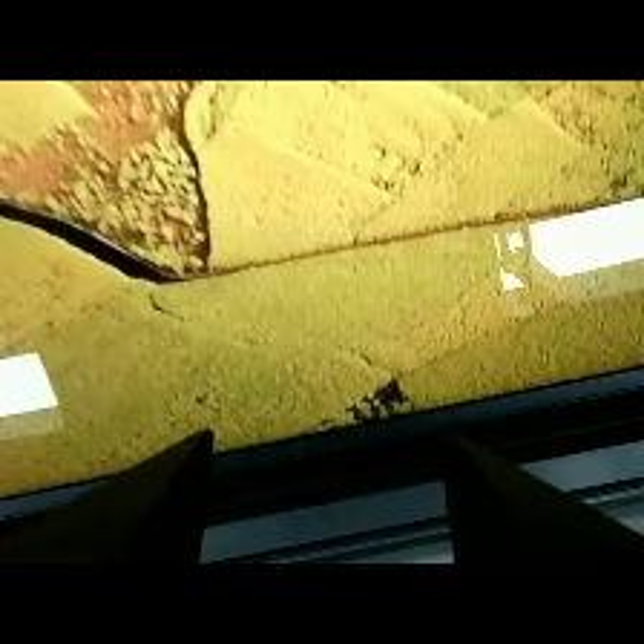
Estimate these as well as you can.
distance from camera to the spot at pixel 326,372:
0.36 m.
nearer of the spot at pixel 309,102 and the spot at pixel 513,355:
The spot at pixel 309,102.
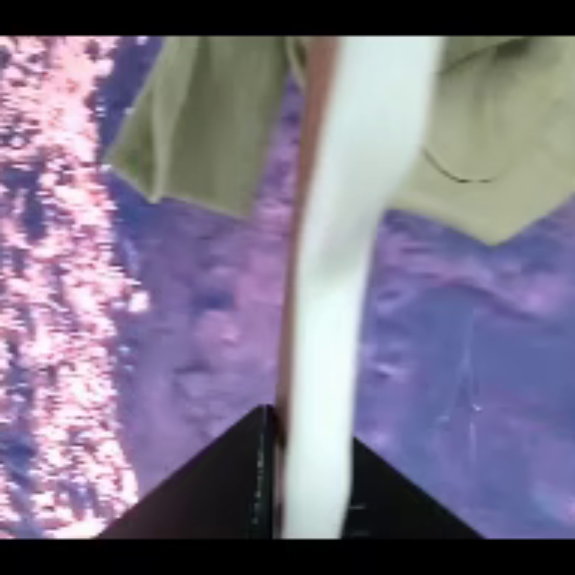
distance from camera to the spot at pixel 504,256:
0.36 m.
nearer of the spot at pixel 444,447 and the spot at pixel 88,294:
The spot at pixel 444,447.
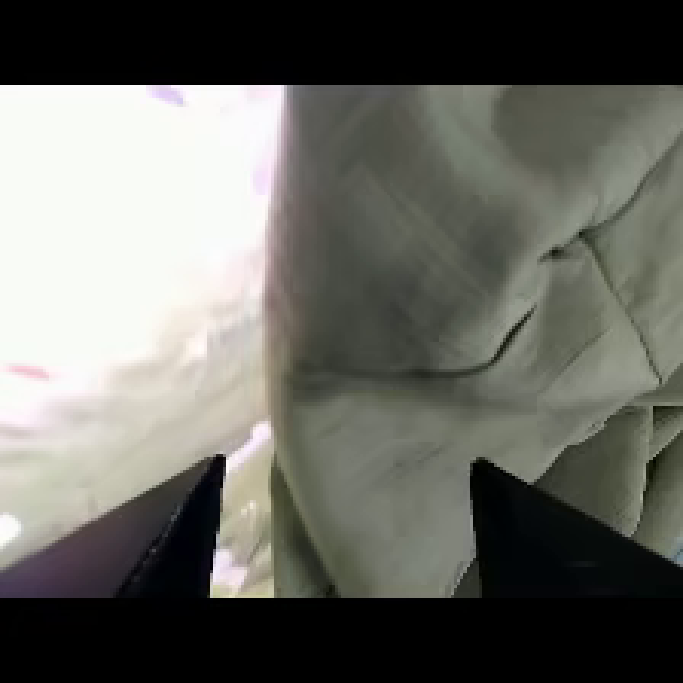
distance from camera to the spot at pixel 242,446:
0.20 m.
